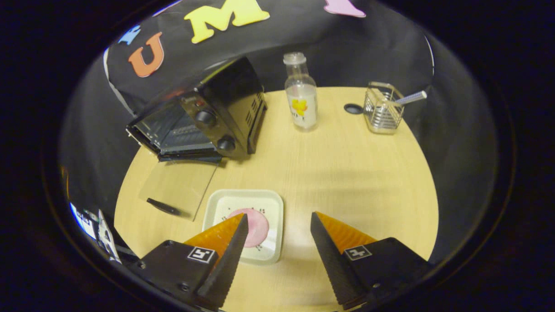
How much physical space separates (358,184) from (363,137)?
0.127 m

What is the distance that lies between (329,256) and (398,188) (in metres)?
0.220

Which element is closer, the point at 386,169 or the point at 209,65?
the point at 386,169

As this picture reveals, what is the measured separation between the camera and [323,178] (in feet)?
0.816

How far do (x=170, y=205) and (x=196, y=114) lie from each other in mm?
272

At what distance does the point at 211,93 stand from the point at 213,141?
110 mm

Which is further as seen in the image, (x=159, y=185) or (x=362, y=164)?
(x=159, y=185)

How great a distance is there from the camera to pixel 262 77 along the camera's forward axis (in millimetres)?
511

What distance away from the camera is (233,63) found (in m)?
0.246

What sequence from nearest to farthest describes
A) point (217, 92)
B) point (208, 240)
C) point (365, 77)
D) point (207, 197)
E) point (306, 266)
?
1. point (208, 240)
2. point (306, 266)
3. point (217, 92)
4. point (207, 197)
5. point (365, 77)

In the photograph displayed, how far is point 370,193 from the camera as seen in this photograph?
207 mm

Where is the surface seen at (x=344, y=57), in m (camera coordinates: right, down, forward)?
(0.254, -0.423, 0.384)

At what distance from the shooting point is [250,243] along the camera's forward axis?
19.7 centimetres

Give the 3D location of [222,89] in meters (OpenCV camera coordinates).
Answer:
(-0.094, -0.131, 0.217)

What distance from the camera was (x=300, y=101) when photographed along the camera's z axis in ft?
0.844

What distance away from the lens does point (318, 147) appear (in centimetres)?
29.4

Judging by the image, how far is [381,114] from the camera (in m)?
0.268

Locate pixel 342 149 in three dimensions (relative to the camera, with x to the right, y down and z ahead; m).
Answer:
(0.132, -0.016, 0.276)

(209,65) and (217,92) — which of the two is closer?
(217,92)

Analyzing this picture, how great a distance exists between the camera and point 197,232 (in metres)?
0.231

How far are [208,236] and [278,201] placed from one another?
0.519 feet

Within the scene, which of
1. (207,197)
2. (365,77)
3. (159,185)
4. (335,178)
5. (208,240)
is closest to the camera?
(208,240)

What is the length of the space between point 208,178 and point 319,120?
30.9 centimetres
